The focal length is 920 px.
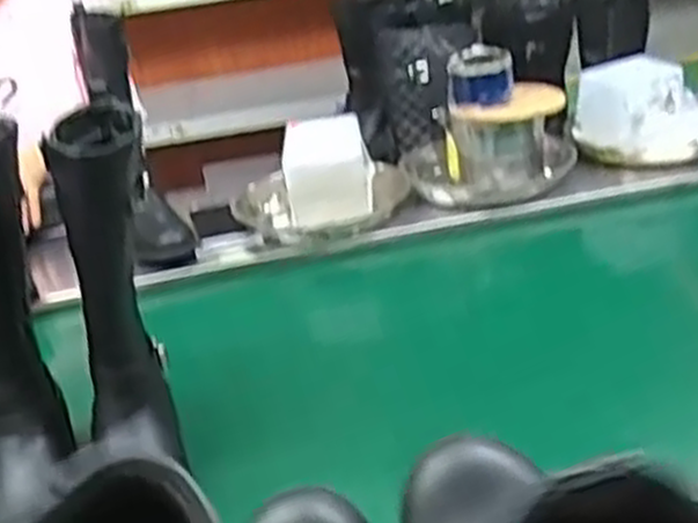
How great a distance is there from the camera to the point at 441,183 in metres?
1.30

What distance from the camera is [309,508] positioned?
388 millimetres

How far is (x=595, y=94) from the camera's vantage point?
1.37 m

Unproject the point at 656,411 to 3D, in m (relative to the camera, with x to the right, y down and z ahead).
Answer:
(0.460, 0.224, 1.387)

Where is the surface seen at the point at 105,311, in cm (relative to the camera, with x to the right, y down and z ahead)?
(-20.1, 4.2, 75.5)

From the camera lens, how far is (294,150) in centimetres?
124.3

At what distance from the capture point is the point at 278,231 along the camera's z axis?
124.2 centimetres

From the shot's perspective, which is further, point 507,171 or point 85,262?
point 507,171

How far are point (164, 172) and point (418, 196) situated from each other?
1.66 meters

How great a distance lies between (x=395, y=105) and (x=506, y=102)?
0.24m

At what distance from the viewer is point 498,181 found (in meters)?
1.31

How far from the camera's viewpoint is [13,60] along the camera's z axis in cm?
146.2

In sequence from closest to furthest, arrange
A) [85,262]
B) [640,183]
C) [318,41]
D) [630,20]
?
[85,262], [640,183], [630,20], [318,41]

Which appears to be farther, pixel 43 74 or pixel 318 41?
pixel 318 41

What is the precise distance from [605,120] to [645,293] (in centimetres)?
25.9

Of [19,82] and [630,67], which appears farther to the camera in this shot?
[19,82]

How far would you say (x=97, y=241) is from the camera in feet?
2.39

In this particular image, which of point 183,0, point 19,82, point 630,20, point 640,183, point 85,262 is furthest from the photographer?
point 183,0

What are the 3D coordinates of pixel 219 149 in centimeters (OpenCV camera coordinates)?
(-40.7, -35.1, 288.0)

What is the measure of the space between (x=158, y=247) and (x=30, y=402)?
457 millimetres

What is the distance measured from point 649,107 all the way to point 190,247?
68.3 centimetres

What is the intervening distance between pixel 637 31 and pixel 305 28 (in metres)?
1.20

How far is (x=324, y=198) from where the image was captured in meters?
1.26
